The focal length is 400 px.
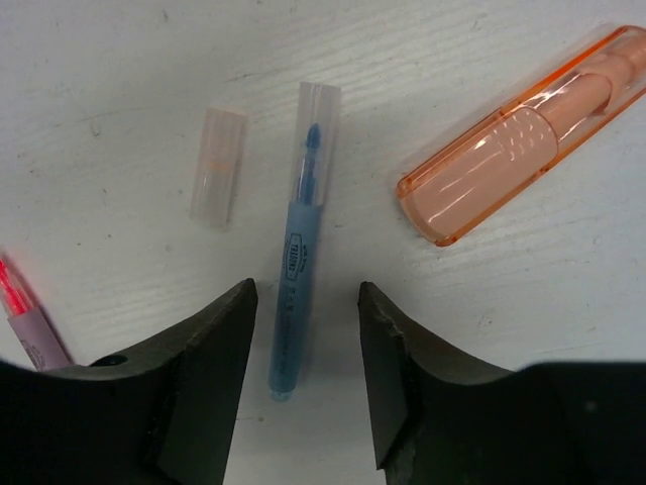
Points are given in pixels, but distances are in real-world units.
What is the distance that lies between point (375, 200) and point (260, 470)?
0.439 ft

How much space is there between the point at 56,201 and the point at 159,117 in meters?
0.055

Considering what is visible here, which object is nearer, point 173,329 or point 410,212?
point 173,329

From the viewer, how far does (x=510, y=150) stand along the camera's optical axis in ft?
0.393

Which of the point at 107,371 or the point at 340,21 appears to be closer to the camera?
the point at 107,371

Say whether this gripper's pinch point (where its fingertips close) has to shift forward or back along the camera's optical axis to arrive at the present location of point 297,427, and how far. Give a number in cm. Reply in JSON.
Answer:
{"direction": "forward", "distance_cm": 2.2}

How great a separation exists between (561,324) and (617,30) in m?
0.098

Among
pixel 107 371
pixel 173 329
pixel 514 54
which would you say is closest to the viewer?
pixel 107 371

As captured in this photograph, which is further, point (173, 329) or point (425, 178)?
point (425, 178)

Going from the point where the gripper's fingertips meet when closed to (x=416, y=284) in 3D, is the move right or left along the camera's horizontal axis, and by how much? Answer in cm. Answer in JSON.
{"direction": "right", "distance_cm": 4.1}

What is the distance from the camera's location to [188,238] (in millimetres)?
150

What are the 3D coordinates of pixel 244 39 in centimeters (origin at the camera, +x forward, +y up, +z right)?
(12.9, 6.8, -2.6)

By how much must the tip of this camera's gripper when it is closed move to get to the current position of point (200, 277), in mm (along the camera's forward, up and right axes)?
(5, 5, -42)

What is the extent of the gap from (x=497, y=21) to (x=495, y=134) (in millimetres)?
36

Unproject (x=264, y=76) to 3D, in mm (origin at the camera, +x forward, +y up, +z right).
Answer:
(131, 57, -19)

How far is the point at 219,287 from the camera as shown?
155 millimetres

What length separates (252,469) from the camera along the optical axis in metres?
0.180

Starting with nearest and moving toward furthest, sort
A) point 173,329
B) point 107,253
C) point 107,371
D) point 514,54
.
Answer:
point 107,371, point 173,329, point 514,54, point 107,253

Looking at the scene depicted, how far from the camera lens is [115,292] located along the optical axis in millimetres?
160

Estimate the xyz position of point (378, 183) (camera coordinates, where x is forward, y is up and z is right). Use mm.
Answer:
(138, 23, 19)

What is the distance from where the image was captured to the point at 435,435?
0.061m

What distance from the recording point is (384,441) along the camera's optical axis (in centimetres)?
9.5

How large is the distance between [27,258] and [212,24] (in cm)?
11.8

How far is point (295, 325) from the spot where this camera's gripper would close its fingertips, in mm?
13

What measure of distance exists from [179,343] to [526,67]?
5.09 inches

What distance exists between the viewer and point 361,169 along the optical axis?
0.138 m

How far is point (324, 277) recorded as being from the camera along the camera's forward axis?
0.492ft
